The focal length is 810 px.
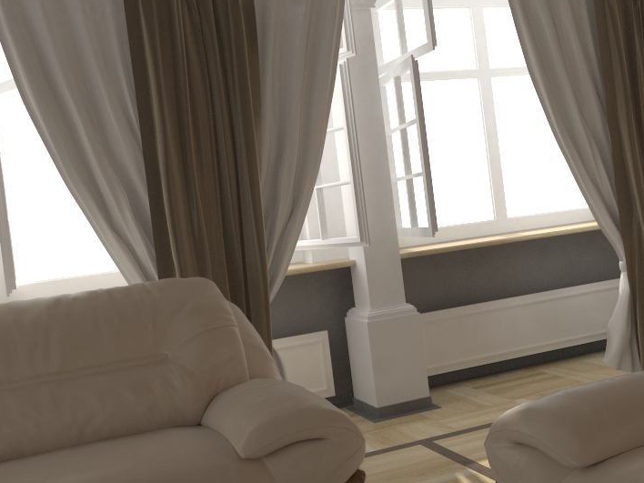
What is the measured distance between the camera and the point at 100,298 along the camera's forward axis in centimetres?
269

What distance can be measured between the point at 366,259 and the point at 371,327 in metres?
0.35

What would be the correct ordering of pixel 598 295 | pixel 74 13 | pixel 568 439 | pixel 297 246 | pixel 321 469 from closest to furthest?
1. pixel 568 439
2. pixel 321 469
3. pixel 74 13
4. pixel 297 246
5. pixel 598 295

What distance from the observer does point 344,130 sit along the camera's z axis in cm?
390

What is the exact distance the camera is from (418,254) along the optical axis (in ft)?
14.3

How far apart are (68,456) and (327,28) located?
7.27 ft

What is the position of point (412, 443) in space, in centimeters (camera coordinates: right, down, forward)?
(40, 90, 360)

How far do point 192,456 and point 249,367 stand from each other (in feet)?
2.09

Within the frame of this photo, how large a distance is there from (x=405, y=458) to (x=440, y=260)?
1.54 meters

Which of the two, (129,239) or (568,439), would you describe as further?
(129,239)

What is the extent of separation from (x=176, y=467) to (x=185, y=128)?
1.65 m

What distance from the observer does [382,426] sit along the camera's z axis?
394 centimetres

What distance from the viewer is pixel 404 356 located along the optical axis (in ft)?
13.5

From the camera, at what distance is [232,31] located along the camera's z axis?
3415 millimetres

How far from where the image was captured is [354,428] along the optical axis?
7.23ft

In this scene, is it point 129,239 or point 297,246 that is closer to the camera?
point 129,239

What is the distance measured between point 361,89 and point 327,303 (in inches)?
46.1

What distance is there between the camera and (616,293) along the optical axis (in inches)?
196

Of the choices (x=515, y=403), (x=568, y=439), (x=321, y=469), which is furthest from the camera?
(x=515, y=403)

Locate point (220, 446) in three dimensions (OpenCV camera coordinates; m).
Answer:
(-0.28, 0.56, 2.22)

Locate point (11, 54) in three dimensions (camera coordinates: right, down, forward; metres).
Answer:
(-1.23, -0.74, 3.20)

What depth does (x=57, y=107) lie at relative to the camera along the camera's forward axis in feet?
10.8

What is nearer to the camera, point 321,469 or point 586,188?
point 321,469
